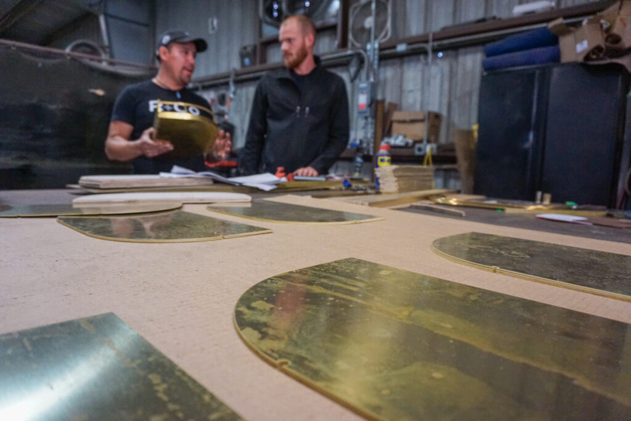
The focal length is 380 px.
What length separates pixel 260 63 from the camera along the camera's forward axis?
5.70 m

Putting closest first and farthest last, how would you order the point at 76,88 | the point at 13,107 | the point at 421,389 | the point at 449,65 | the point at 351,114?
the point at 421,389 → the point at 13,107 → the point at 76,88 → the point at 449,65 → the point at 351,114

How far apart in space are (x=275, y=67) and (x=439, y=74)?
2.30m

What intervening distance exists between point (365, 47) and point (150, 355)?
4684mm

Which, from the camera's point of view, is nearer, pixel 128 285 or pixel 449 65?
pixel 128 285

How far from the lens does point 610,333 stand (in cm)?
33

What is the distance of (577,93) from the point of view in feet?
9.39

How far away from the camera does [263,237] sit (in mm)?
728

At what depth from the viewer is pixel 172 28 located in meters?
7.27

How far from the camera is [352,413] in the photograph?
233 millimetres

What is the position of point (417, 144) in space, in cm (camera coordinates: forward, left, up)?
(389, -105, 68)

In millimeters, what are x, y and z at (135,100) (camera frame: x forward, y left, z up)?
(2383, 1140, 697)

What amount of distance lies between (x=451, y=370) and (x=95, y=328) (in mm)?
291

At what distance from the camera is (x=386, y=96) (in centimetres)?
452

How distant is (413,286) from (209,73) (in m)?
7.22

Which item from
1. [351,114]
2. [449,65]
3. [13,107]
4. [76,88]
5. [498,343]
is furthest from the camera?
[351,114]

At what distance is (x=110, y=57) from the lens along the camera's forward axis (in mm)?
6344

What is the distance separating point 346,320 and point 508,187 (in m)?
3.37

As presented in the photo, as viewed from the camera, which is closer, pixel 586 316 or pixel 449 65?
pixel 586 316

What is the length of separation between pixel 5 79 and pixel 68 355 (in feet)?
8.84

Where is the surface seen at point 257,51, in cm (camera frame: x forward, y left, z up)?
(575, 89, 243)

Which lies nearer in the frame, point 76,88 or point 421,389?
point 421,389

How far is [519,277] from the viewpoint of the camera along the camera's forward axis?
51 cm
